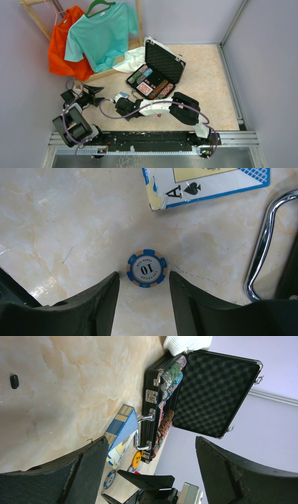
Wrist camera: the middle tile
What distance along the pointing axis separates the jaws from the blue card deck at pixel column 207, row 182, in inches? 1.2 inches
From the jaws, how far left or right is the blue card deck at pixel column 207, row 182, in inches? 1.9 inches right
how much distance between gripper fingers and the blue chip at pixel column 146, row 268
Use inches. 0.2 inches
